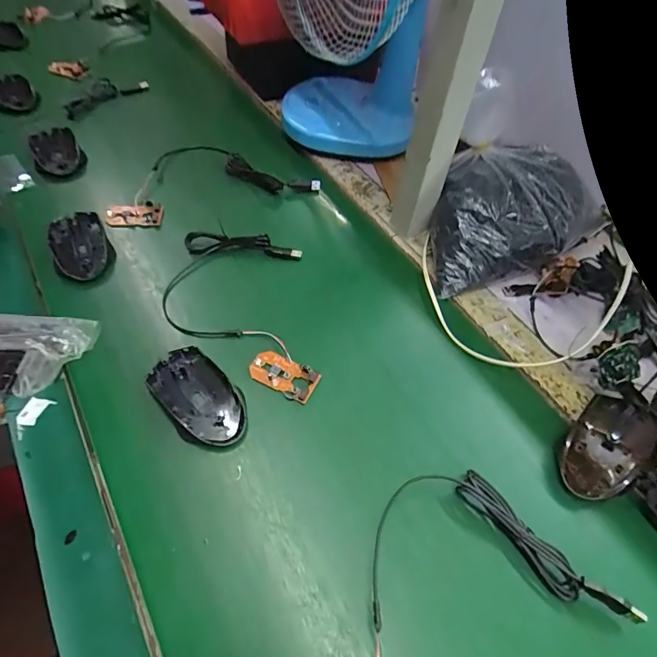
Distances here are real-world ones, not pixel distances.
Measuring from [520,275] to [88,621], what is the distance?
0.55 meters

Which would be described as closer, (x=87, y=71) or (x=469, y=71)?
(x=469, y=71)

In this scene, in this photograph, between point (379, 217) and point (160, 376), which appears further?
point (379, 217)

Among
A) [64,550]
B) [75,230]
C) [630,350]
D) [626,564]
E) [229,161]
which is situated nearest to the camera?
[64,550]

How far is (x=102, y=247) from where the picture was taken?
52.2 centimetres

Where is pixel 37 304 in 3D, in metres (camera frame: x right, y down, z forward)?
(-0.342, -0.029, 0.501)

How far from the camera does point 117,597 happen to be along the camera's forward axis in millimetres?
319

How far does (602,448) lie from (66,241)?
0.62 m

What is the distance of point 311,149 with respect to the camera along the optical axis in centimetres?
64.4

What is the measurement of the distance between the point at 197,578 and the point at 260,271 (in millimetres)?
319

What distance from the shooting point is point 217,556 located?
14.17 inches

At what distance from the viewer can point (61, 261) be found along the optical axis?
0.50 metres

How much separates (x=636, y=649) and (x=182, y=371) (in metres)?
0.54

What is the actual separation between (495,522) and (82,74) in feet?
2.88

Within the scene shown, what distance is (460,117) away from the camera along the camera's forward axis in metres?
0.44

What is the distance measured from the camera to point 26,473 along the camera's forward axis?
36.4cm

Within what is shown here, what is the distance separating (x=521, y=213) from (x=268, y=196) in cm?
33.2

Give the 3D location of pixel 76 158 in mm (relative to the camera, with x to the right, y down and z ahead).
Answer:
(-359, -242, 608)

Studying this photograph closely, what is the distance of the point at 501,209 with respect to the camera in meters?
0.49

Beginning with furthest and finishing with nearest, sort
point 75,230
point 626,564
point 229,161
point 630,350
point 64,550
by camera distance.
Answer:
point 229,161 > point 75,230 > point 626,564 > point 630,350 > point 64,550

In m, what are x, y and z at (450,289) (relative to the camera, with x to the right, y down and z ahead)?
(0.144, -0.046, 0.505)

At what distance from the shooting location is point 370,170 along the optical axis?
64.7 centimetres

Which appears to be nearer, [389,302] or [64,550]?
[64,550]
